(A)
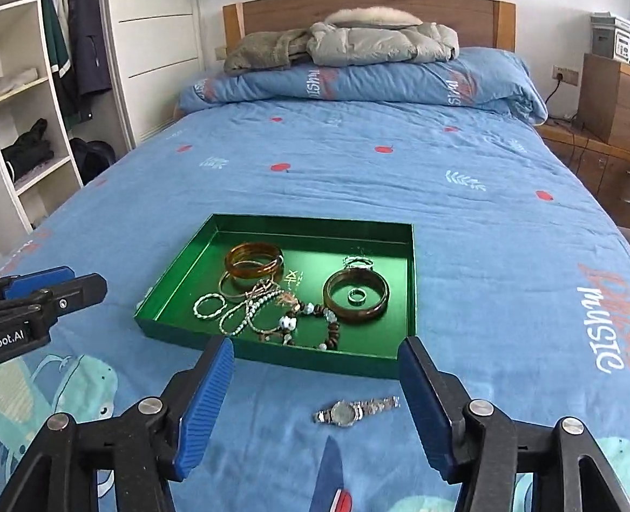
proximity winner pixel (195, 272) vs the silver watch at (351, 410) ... The silver watch at (351, 410).
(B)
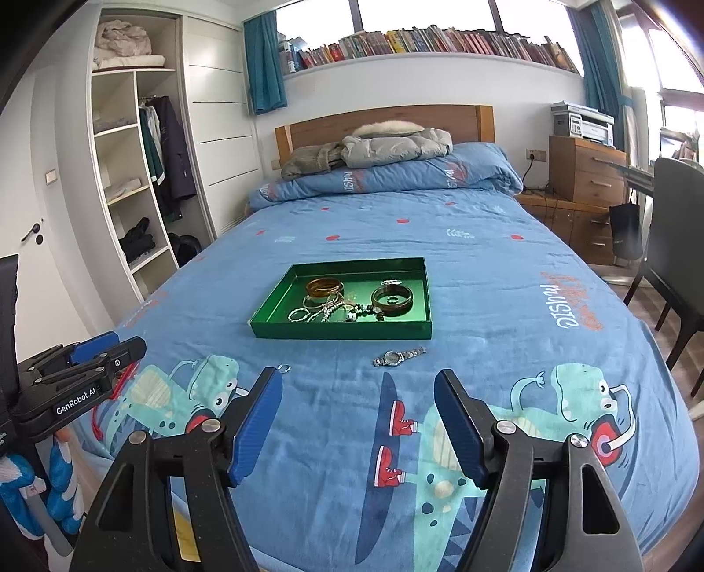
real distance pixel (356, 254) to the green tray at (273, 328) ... 334 mm.
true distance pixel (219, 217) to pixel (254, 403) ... 1791 mm.
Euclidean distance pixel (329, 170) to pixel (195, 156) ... 843 mm.
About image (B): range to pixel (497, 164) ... 1169 mm.
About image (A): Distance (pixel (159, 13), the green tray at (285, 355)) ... 1857 mm.
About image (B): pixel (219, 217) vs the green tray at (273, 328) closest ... The green tray at (273, 328).
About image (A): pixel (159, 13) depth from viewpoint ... 1264 mm.
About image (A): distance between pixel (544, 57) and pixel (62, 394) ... 2146 mm.
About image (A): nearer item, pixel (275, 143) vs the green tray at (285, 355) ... The green tray at (285, 355).
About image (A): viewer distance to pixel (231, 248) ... 473 mm.
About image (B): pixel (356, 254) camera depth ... 690 mm.
